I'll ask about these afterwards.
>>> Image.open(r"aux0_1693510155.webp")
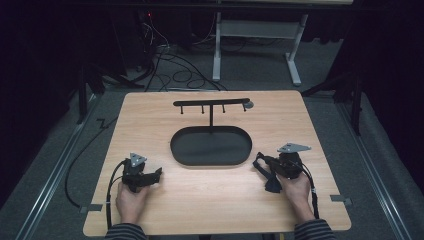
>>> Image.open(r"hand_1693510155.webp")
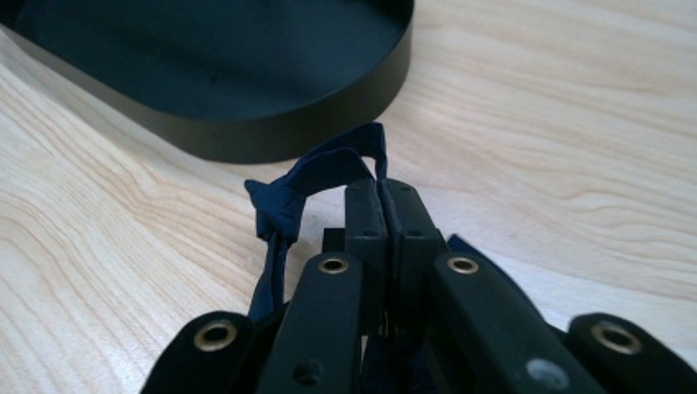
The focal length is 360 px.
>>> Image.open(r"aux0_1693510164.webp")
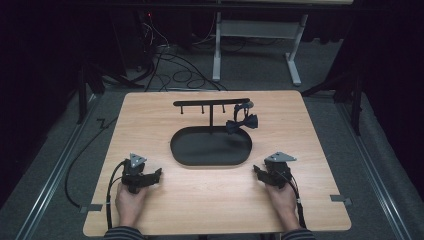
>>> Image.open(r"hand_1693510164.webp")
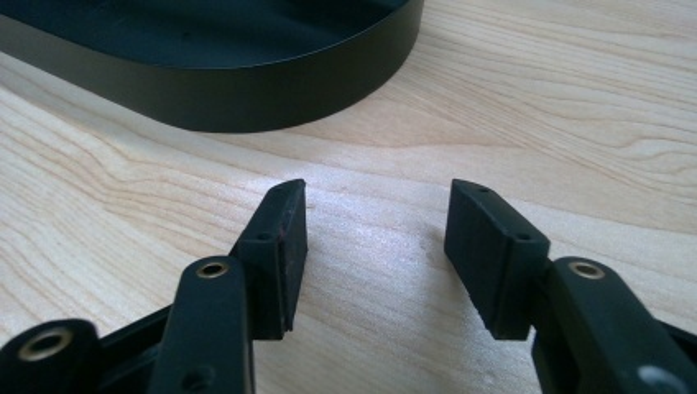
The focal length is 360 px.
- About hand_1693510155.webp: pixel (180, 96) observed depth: 19.0 cm
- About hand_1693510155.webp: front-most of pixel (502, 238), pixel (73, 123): pixel (502, 238)
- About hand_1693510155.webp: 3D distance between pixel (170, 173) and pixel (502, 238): 14.7 cm
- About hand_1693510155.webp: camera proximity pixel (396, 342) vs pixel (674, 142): pixel (396, 342)
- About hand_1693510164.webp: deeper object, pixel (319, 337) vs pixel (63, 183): pixel (63, 183)
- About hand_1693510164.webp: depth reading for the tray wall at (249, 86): 11.1 cm
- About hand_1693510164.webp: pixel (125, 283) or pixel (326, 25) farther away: pixel (326, 25)
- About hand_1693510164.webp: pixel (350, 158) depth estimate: 12.6 cm
